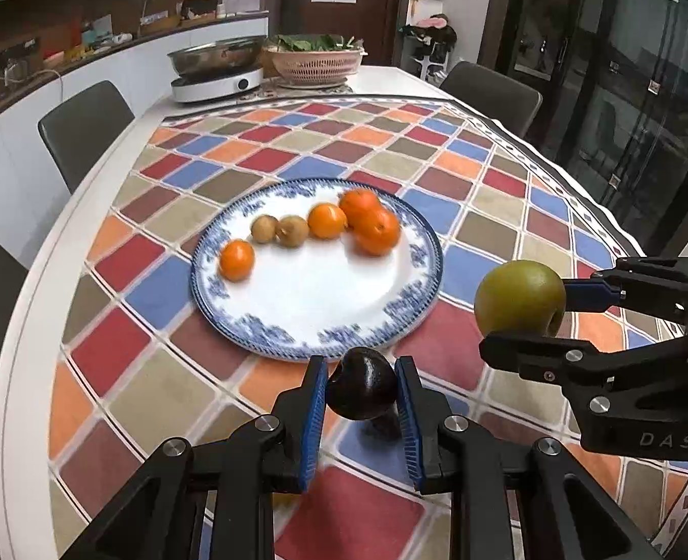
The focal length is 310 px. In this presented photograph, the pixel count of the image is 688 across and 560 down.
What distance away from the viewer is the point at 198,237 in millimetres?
293

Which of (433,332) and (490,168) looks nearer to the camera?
(433,332)

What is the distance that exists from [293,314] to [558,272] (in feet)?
0.905

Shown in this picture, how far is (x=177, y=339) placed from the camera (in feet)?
0.705

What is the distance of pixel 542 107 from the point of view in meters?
1.274

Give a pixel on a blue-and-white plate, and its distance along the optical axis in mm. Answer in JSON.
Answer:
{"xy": [313, 305], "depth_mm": 238}

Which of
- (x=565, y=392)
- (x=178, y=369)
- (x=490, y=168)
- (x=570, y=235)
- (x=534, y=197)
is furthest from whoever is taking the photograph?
(x=490, y=168)

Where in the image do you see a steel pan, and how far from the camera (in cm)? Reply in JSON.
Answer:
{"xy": [217, 67], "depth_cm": 57.1}

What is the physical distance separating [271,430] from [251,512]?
2.8 cm

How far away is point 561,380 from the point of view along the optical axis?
0.097 meters

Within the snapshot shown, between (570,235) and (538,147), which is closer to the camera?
(570,235)

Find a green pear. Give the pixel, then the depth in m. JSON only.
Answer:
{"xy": [518, 299], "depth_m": 0.127}

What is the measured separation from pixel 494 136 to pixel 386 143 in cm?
27.2

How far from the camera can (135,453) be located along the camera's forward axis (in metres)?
0.152

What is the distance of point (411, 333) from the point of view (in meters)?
0.228

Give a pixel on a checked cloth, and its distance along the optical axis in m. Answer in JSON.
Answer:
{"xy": [466, 204], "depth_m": 0.350}

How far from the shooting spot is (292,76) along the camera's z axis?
648 mm

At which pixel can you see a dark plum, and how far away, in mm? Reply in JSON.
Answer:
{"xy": [363, 391], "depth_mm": 105}

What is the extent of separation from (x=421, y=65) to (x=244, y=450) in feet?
7.671

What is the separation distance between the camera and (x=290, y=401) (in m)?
0.091

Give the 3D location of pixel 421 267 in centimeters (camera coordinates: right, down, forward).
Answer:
(6.5, -1.0, 25.9)

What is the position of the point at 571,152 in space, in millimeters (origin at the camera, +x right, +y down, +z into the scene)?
(1111, -644, 1152)
